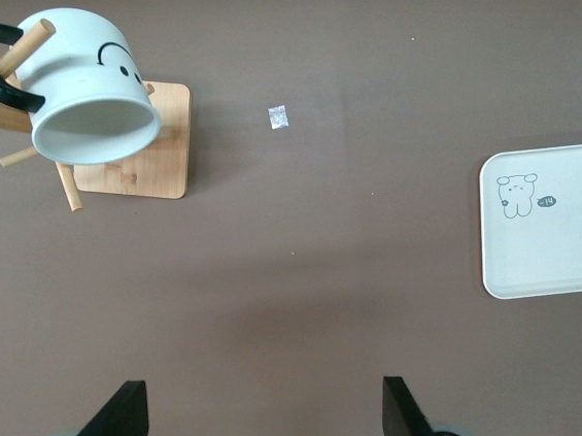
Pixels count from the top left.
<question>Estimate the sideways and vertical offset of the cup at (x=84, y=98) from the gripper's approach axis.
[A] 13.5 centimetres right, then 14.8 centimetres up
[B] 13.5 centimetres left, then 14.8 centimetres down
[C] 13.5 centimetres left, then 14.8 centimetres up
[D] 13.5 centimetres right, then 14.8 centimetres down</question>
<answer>C</answer>
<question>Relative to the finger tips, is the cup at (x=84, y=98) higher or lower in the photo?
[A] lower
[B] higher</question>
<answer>B</answer>
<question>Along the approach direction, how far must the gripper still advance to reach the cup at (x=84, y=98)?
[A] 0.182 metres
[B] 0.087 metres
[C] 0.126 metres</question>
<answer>C</answer>
